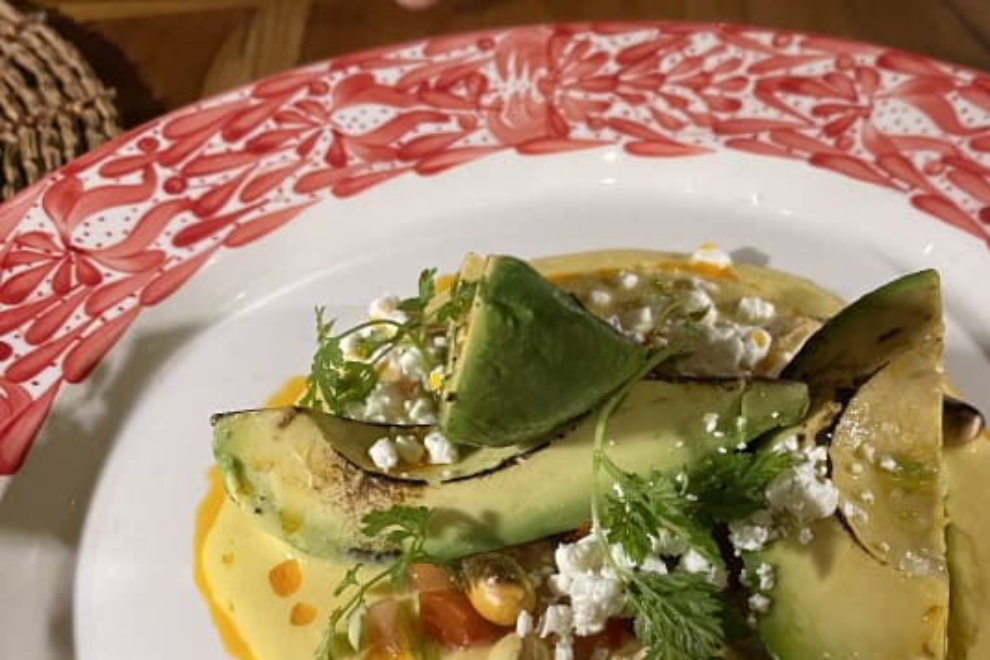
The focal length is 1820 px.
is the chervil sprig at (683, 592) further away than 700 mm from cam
no

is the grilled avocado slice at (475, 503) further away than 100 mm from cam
yes

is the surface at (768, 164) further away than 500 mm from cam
no

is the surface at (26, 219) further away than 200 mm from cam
yes

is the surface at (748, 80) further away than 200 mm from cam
yes

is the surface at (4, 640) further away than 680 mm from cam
no

